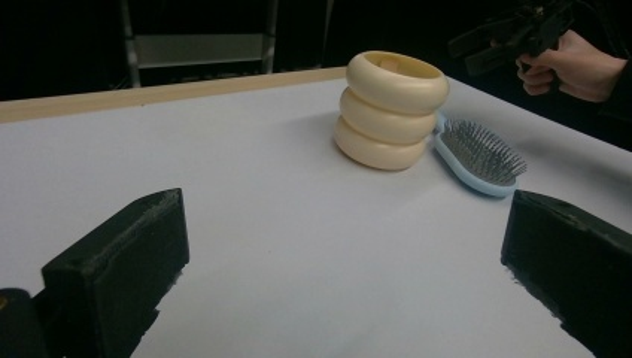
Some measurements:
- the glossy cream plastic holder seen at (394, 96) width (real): 0.099 m
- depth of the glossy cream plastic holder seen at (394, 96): 0.290 m
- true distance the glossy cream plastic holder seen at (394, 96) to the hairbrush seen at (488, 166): 0.137 m
